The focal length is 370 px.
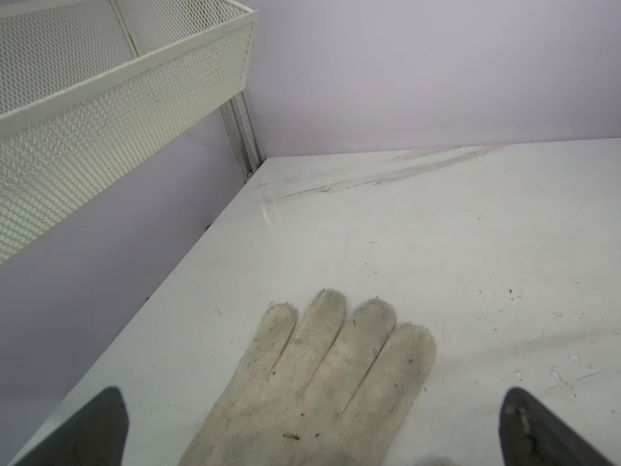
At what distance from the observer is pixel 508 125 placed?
0.43 meters

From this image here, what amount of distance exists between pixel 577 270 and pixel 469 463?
6.03 inches

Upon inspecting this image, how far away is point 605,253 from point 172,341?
32.8cm

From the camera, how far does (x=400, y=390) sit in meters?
0.22

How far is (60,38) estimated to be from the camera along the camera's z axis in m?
0.28

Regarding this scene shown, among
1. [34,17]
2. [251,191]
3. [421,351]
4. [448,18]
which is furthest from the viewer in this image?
[251,191]

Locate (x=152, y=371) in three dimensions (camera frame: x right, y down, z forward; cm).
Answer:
(-11.5, 9.3, 28.0)

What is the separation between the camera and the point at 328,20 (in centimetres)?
43.1

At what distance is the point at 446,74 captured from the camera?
42.2cm

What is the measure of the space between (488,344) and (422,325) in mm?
41

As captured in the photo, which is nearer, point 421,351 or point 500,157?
point 421,351

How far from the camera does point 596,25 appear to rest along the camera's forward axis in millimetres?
350

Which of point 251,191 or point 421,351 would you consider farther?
point 251,191

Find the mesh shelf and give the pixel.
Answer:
[28, 104]

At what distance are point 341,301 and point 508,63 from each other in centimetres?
32.0

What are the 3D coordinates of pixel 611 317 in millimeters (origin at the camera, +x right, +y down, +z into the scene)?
(183, 47, 226)

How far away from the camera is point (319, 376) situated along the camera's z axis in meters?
0.24

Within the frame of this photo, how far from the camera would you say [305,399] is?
0.23m
